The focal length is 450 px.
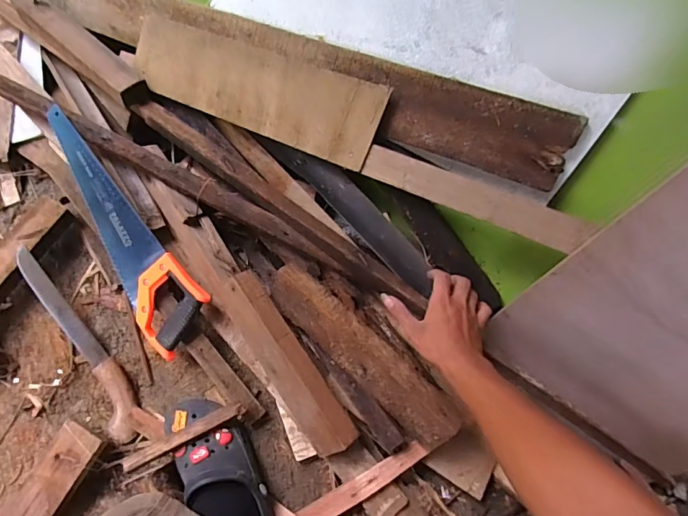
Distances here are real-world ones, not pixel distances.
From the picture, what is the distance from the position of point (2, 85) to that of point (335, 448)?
77.3cm

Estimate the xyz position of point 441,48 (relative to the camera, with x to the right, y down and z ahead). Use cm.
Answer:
(13.1, -29.0, 65.3)

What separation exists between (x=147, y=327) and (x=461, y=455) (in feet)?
1.658

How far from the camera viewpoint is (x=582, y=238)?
23.87 inches

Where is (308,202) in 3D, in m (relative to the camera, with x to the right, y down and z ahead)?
(-0.060, -0.091, 0.741)

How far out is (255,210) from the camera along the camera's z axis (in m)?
0.684

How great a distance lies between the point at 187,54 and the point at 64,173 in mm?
284

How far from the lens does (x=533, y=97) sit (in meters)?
0.636

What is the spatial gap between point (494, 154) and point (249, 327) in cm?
42.0

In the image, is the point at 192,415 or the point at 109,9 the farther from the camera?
the point at 109,9

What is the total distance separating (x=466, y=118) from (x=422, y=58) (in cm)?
11.1

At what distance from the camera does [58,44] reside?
0.728m

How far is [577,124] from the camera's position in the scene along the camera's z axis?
1.996ft

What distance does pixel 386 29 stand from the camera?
0.663 metres

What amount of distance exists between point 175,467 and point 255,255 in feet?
1.161

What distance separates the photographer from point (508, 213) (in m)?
0.637

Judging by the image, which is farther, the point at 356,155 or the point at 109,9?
the point at 109,9

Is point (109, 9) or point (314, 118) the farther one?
point (109, 9)

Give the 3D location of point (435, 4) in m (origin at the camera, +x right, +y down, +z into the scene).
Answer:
(0.120, -0.345, 0.641)

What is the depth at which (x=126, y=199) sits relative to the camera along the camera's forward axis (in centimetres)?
67.3

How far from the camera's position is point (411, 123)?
66.0cm
